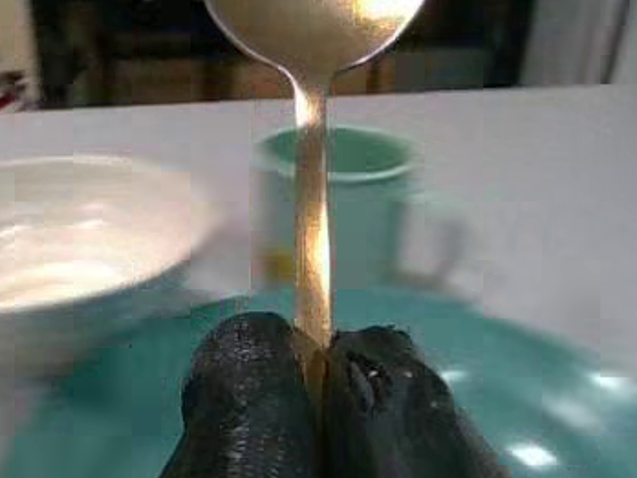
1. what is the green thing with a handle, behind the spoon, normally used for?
drinking hot drinks
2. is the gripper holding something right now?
yes, it is
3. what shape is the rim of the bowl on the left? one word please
round
4. Depth check: is point x=37, y=271 in front of point x=271, y=347 from the camera's point of view? Reply YES or NO.
NO
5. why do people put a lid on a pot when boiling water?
the lid keeps the heat in so the water boils faster.
6. So how far away from us is point x=90, y=270 in this picture? A rough figure will do. Reply in plain English.
Approximately 35 centimetres.
7. Compute the depth of the cream ceramic bowl located at x=22, y=242 in camera coordinates. A rough figure will do. Reply in plain English.
It's 35 centimetres away.
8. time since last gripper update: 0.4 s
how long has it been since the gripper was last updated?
it's been 0.4 s since the last gripper update.
